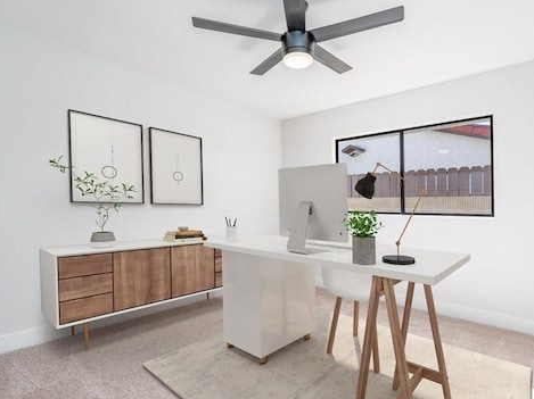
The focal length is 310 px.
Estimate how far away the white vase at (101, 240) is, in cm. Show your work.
Opposite edges: (90, 239), (115, 239)
Physical size ≈ 22.3 cm
Size in pixels = 115 − 90 = 25 px
Distance = focal length × physical size / size in pixels = 310 × 22.3 / 25 = 276.5 cm
